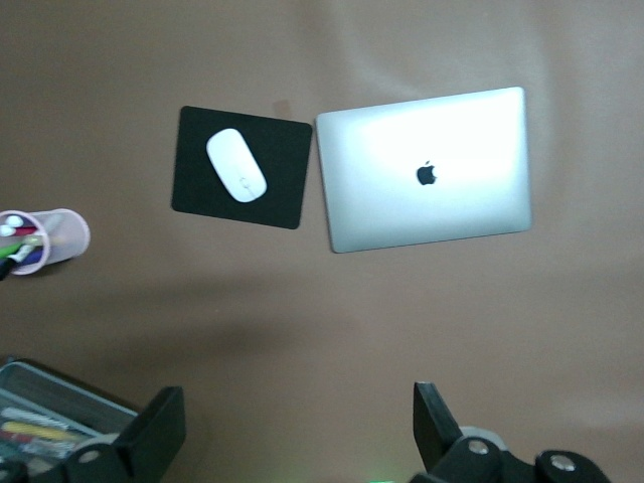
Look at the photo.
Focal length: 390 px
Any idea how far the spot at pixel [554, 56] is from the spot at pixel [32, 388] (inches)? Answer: roughly 38.3 in
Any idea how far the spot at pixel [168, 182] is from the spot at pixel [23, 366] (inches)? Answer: roughly 15.7 in
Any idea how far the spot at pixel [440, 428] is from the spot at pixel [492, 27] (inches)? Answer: roughly 23.8 in
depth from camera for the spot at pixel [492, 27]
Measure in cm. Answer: roughly 55.2 cm
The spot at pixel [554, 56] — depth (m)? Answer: roughly 0.553 m
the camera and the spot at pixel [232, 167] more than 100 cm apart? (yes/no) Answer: no
